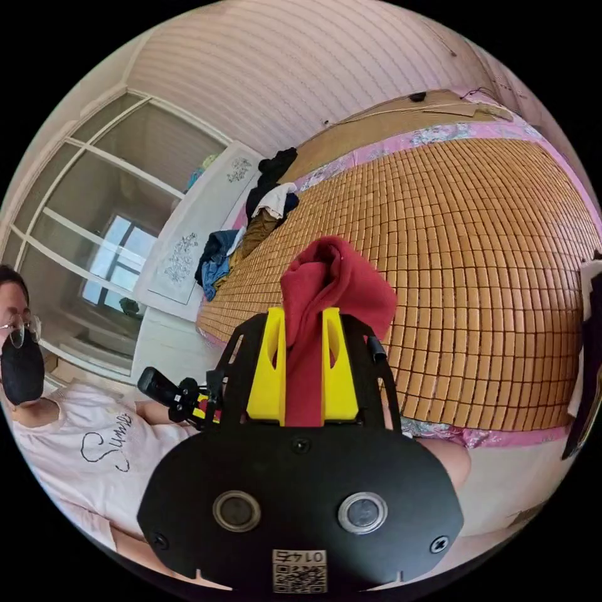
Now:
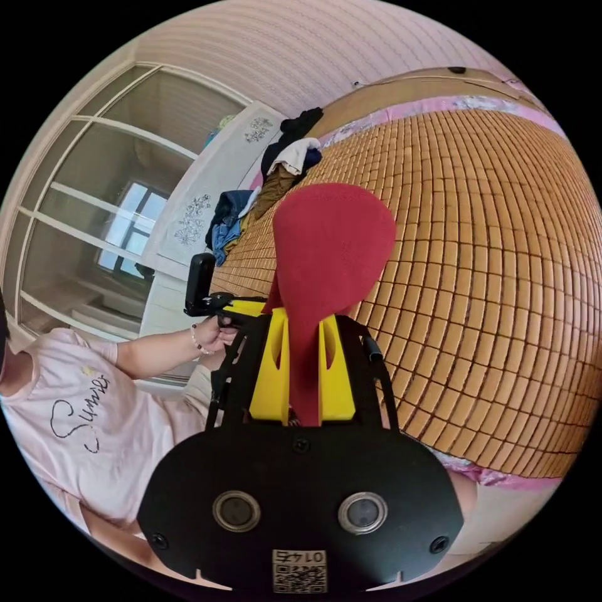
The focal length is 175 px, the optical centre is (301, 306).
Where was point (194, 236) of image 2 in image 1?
[183, 273]
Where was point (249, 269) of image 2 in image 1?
[243, 303]
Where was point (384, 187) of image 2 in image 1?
[351, 230]
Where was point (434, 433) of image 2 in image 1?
[409, 407]
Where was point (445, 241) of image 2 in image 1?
[397, 271]
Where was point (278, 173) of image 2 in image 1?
[262, 216]
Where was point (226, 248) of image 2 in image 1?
[216, 284]
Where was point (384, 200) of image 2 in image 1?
[352, 242]
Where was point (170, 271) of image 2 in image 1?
[161, 306]
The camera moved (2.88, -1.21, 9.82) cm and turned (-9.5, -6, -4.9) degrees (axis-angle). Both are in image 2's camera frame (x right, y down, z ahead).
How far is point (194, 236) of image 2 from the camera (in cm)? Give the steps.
Match in image 1: (183, 273)
Lens distortion: too large to triangulate
Depth ≈ 107.5 cm
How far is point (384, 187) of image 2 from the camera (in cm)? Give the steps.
Match in image 1: (351, 230)
Lens distortion: too large to triangulate
Depth ≈ 32.0 cm
